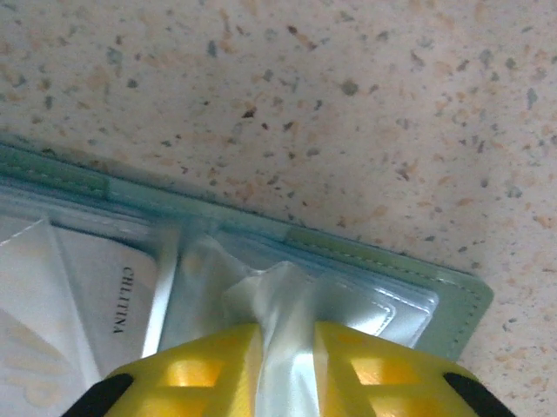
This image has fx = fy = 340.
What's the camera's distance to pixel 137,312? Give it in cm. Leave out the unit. 8.5
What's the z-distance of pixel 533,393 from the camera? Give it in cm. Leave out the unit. 10.9
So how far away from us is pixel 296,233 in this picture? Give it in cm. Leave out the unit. 8.6
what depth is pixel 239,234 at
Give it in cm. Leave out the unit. 8.5
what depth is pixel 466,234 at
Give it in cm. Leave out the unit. 8.9
